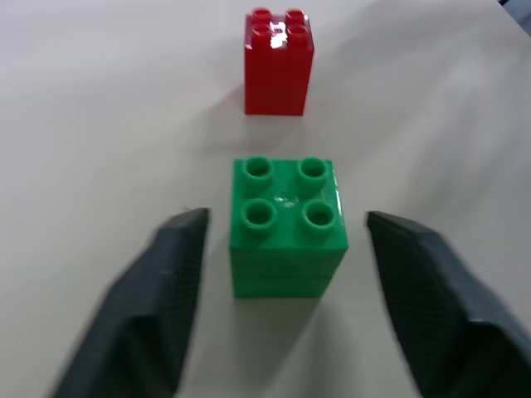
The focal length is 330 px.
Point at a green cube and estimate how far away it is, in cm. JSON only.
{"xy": [288, 225], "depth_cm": 9.1}
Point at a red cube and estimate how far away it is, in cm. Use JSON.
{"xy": [278, 62], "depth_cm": 15.9}
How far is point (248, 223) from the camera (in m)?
0.085
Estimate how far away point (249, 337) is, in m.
0.108
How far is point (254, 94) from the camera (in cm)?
17.3
